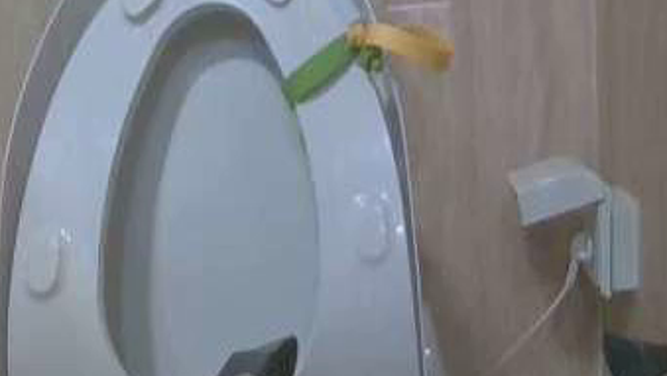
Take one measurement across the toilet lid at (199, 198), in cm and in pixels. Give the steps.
Real size ≈ 36.7 cm
Opposite edges: (0, 217), (407, 180)
Size in the image = √((407 - 0)² + (217 - 180)²) = 409 px
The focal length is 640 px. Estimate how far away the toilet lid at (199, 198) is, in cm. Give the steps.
Distance = focal length × real size / size in the image = 640 × 36.7 / 409 = 57.4 cm
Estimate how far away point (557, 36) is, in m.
0.936
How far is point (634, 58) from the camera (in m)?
0.799
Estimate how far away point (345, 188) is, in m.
0.582
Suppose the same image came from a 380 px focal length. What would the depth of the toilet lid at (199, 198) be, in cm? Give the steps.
Distance = focal length × real size / size in the image = 380 × 36.7 / 409 = 34.1 cm
